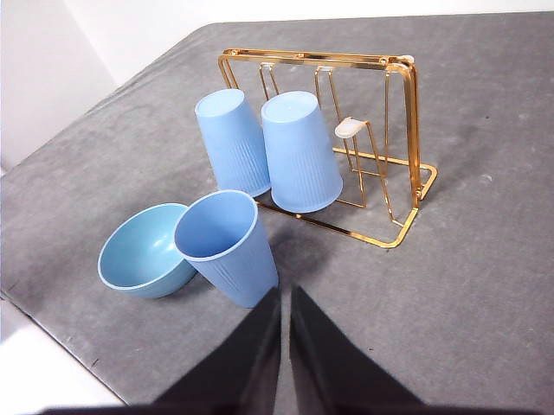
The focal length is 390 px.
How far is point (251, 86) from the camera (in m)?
0.74
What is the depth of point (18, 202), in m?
0.70
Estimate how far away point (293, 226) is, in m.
0.47
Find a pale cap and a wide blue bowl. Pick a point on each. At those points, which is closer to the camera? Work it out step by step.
Pale cap: at (348, 129), depth ≈ 33.1 cm
Wide blue bowl: at (143, 251), depth ≈ 48.2 cm
Comparison: 33.1 < 48.2
Closer: pale cap
